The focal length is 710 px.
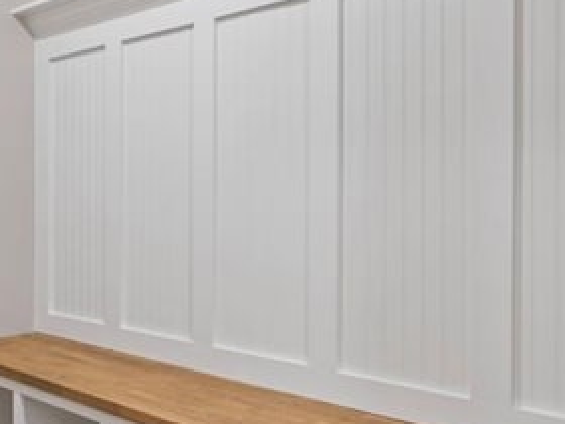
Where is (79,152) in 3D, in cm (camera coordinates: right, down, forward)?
(-74, -22, 252)

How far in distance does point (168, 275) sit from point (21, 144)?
0.88 meters

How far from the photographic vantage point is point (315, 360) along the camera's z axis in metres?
1.93

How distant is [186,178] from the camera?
86.9 inches

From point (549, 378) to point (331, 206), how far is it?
612 millimetres

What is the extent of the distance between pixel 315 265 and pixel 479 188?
18.3 inches

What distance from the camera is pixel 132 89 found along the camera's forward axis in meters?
2.34

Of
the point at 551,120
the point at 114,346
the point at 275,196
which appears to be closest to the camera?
the point at 551,120

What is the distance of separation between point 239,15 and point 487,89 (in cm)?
75

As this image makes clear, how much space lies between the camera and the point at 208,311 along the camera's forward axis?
2.16m

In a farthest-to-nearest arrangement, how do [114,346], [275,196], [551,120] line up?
[114,346] > [275,196] > [551,120]

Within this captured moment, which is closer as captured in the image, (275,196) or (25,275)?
(275,196)

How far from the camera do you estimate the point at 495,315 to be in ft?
5.45

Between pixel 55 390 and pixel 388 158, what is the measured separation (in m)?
1.11

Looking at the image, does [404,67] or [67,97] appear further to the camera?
[67,97]

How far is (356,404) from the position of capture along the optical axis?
6.13 ft

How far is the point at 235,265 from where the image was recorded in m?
2.10

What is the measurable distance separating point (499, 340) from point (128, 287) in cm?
121

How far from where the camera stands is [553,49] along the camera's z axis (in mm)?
1595

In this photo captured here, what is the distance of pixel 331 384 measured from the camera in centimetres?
191

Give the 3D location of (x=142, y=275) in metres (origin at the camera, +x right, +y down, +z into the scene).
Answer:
(-0.47, 0.21, 2.33)

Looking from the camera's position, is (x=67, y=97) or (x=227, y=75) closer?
(x=227, y=75)

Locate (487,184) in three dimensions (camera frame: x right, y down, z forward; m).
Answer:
(0.43, -0.06, 1.66)
